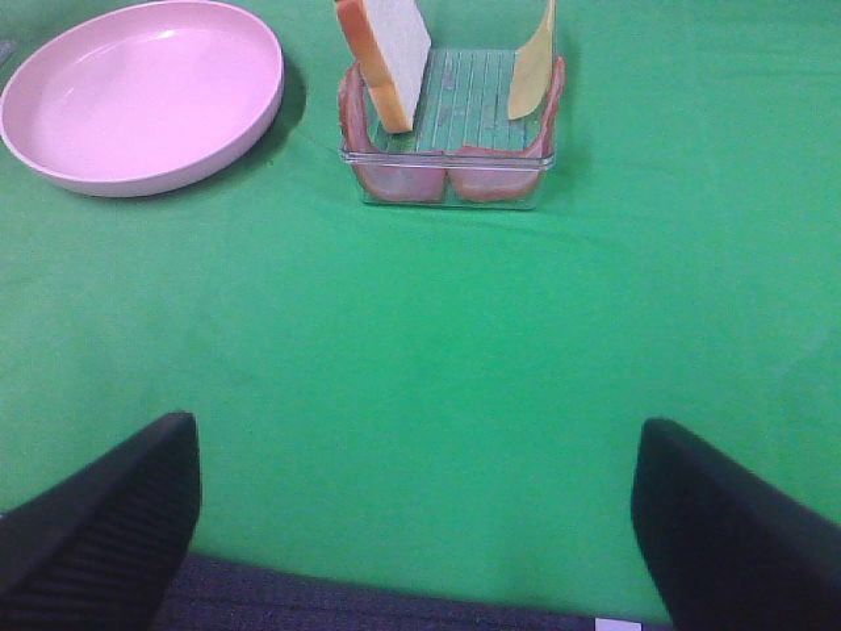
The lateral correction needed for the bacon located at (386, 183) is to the left.
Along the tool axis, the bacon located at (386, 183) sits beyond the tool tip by 31.7 cm.
